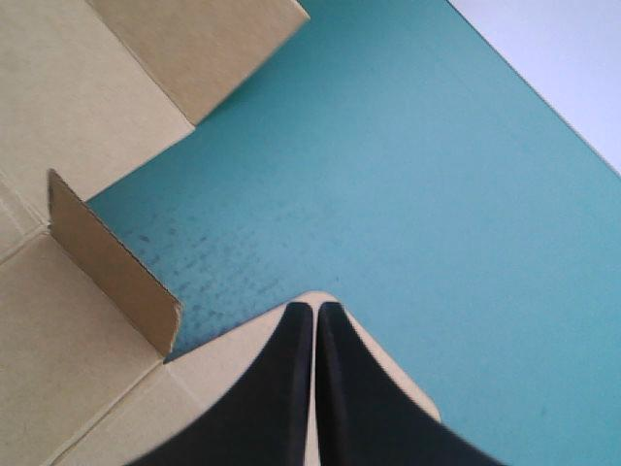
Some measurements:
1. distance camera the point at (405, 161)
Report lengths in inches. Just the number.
13.9
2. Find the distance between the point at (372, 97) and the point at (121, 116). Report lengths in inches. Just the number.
6.9
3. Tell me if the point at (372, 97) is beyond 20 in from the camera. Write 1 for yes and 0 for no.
0
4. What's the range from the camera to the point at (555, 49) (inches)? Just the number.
17.4
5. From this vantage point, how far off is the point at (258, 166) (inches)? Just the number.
12.4
